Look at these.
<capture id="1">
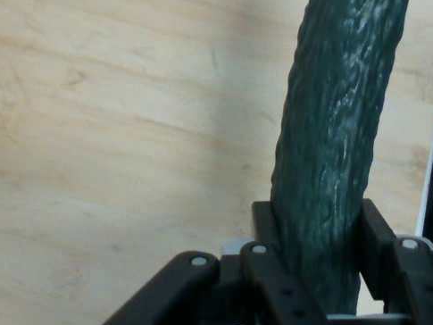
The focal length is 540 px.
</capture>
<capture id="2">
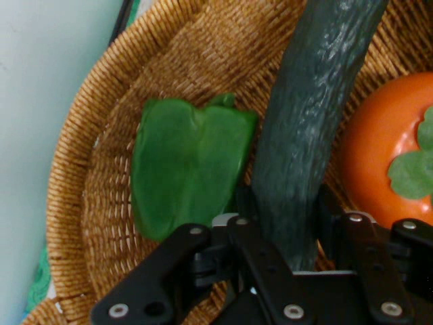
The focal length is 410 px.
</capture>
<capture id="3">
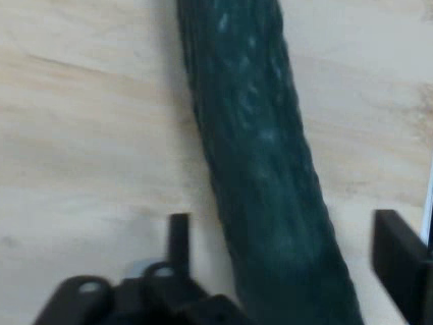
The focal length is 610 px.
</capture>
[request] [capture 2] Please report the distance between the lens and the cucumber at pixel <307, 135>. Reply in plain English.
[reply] Somewhere near 0.169 metres.
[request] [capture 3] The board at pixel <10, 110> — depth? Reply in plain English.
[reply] Looks like 0.218 metres.
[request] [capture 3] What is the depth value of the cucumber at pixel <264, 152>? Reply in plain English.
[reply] About 0.190 metres from the camera.
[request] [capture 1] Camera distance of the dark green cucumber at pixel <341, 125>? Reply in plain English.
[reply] I'd say 0.169 metres.
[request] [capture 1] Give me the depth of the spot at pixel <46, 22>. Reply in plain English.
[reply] Around 0.284 metres.
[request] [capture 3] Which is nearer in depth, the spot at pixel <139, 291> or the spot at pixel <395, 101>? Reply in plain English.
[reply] The spot at pixel <139, 291>, it seems.
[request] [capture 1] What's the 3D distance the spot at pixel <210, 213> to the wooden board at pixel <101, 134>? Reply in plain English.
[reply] I get 0.068 metres.
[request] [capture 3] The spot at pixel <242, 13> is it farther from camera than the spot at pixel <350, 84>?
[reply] no
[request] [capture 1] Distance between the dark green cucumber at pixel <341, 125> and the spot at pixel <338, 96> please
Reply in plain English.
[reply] ~0.009 metres
